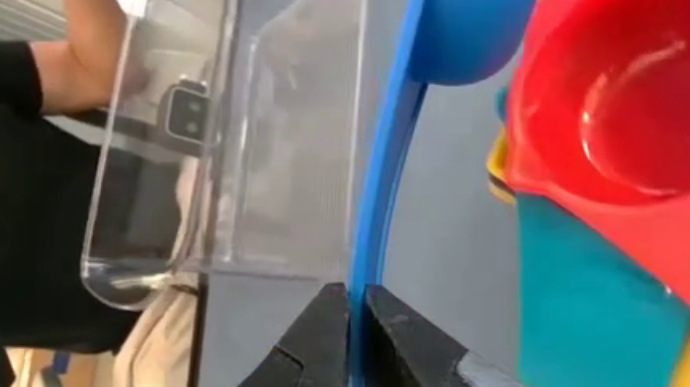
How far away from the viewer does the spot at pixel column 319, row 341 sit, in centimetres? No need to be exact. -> About 8 centimetres.
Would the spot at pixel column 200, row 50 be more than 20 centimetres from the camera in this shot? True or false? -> true
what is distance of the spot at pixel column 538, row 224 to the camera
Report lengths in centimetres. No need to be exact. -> About 14 centimetres.
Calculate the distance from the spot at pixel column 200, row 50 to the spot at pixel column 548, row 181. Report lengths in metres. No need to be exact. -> Roughly 0.36 metres.
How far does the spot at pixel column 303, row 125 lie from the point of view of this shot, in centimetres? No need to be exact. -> Roughly 38 centimetres.
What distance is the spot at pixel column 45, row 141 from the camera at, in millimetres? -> 708 millimetres.
